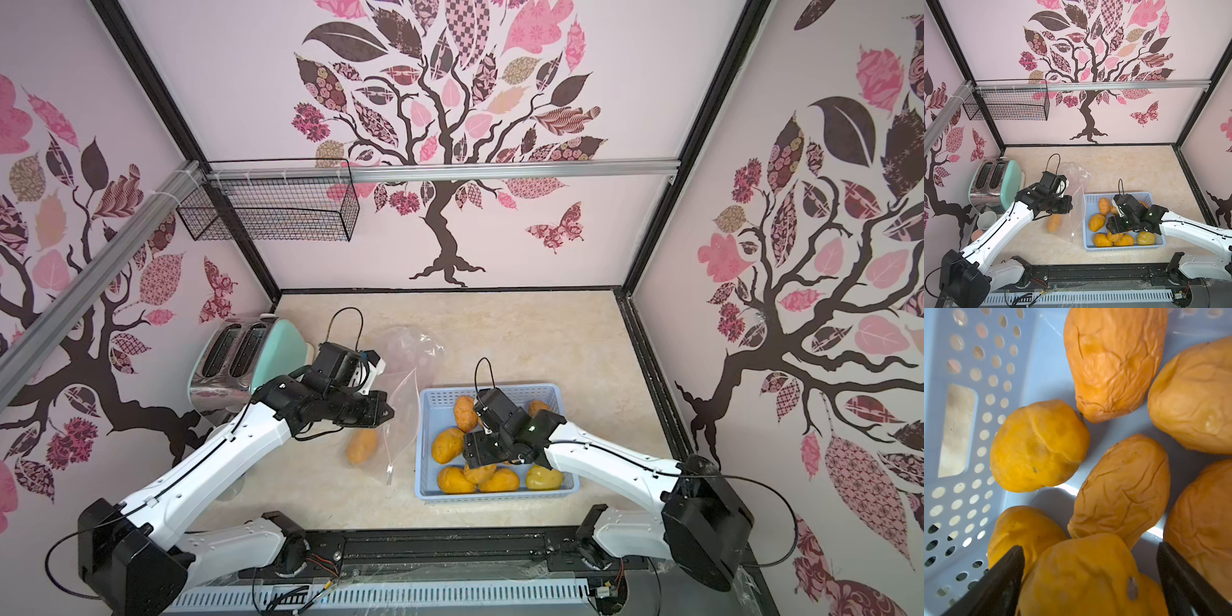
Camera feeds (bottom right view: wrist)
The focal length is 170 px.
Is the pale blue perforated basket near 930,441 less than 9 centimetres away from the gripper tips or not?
No
